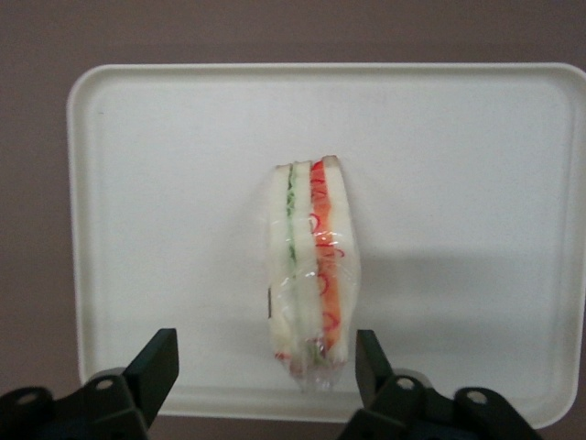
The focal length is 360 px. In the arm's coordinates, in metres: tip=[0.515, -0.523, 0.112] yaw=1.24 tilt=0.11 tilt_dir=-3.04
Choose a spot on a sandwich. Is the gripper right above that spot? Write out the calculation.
Sandwich: at (310, 284)
Going straight down, the gripper lands at: (274, 322)
Offset right in the image ≈ 0.020 m
Offset up in the image ≈ 0.019 m
Image right, in the arm's axes = (cos(yaw), sin(yaw)) = (cos(1.24), sin(1.24)) = (0.325, 0.946)
Image up, in the arm's axes = (-sin(yaw), cos(yaw)) = (-0.946, 0.325)
Move = offset right * image right + offset up * image up = 0.020 * (0.325, 0.946) + 0.019 * (-0.946, 0.325) = (-0.011, 0.025) m
Goal = tip + move = (0.515, -0.523) + (-0.011, 0.025) = (0.504, -0.498) m
Distance to move = sqrt((-0.011)^2 + 0.025^2) = 0.027 m
Lined up (within 0.02 m)? 0.027 >= 0.02, so no
